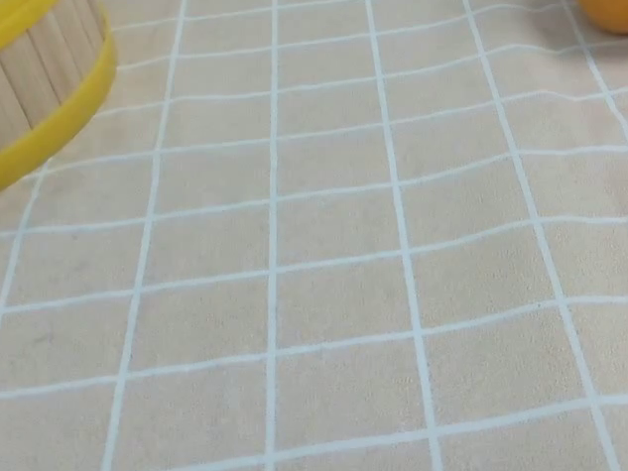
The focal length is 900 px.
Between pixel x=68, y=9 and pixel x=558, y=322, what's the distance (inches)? 9.7 in
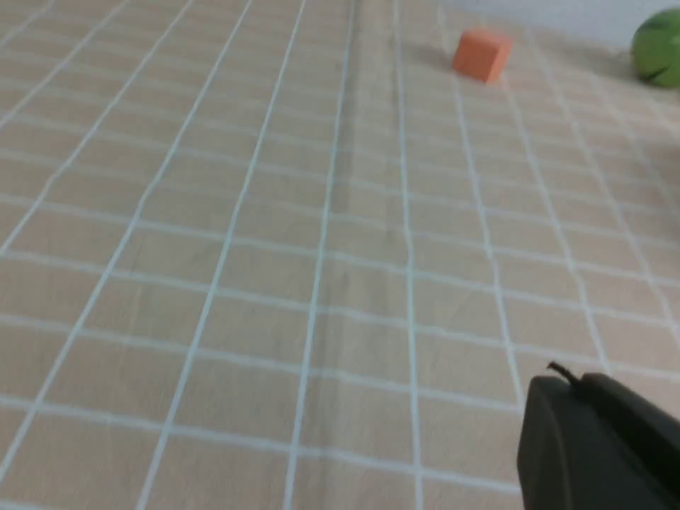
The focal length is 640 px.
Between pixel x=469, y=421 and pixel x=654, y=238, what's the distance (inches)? 7.8 in
